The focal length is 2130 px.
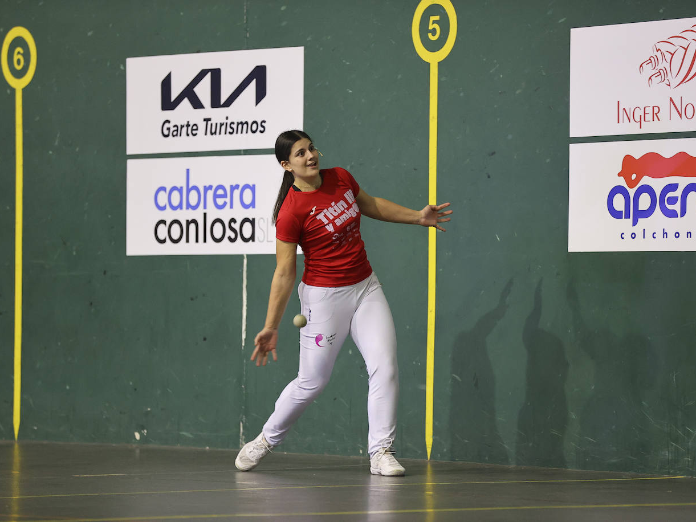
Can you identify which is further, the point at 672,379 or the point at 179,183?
the point at 179,183

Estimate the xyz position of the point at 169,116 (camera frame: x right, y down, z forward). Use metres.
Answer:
(-1.12, -0.90, 13.29)

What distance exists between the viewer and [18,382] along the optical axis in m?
13.9

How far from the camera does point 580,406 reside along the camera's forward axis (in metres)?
11.2

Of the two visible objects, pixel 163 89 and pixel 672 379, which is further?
pixel 163 89

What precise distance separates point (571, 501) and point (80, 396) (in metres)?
5.34

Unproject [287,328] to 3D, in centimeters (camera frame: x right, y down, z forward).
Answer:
(-37, 40, 1273)

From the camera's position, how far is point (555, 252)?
11.4m

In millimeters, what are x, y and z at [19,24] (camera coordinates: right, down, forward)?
(-2177, -1564, 14072)

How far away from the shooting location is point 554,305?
37.4 feet

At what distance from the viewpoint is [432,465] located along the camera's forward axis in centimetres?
1143

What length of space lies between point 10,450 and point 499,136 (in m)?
3.53

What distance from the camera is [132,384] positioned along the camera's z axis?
13359 mm

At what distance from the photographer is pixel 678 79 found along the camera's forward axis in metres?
10.9

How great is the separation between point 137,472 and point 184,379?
95.1 inches

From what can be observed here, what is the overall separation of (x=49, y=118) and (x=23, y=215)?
67 cm

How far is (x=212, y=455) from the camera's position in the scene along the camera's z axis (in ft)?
40.3

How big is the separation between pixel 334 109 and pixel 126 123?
1.66 meters

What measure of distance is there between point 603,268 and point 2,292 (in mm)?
4625

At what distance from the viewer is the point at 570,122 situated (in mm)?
11367
